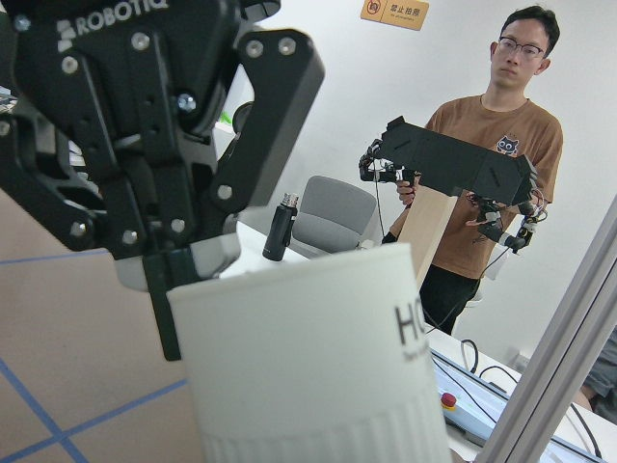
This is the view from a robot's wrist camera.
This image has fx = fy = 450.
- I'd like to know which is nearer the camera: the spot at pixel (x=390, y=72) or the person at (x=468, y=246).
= person at (x=468, y=246)
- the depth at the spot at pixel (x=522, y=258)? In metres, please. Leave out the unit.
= 2.34
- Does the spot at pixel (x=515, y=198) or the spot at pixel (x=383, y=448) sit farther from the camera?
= spot at pixel (x=515, y=198)
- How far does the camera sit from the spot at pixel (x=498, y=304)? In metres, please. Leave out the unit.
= 2.42
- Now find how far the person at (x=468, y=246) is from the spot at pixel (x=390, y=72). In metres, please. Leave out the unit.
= 1.42
